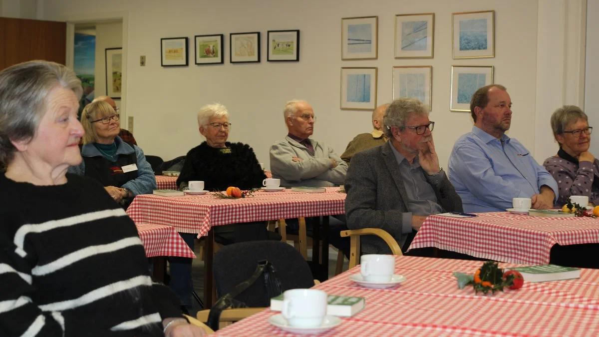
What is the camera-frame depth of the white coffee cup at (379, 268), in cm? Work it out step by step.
Opposite edges: (360, 267), (394, 267)
True size parallel to the image plane ≈ 9.5 cm
Size in the image = 394 − 360 = 34 px
Focal length ≈ 710 px
Depth = focal length × true size ÷ size in the image = 710 × 9.5 ÷ 34 = 198.4 cm
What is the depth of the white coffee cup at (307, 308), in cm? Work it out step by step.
Opposite edges: (281, 308), (326, 308)
True size parallel to the image plane ≈ 9.3 cm
Size in the image = 326 − 281 = 45 px
Depth = focal length × true size ÷ size in the image = 710 × 9.3 ÷ 45 = 146.7 cm
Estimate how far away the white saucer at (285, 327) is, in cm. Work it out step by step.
Opposite edges: (267, 320), (340, 323)
True size parallel to the image plane ≈ 15.2 cm
Size in the image = √((340 − 267)² + (323 − 320)²) = 73 px
Depth = focal length × true size ÷ size in the image = 710 × 15.2 ÷ 73 = 147.8 cm
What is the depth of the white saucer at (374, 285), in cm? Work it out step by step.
Opposite edges: (349, 277), (405, 279)
True size parallel to the image plane ≈ 15.4 cm
Size in the image = √((405 − 349)² + (279 − 277)²) = 56 px
Depth = focal length × true size ÷ size in the image = 710 × 15.4 ÷ 56 = 195.2 cm
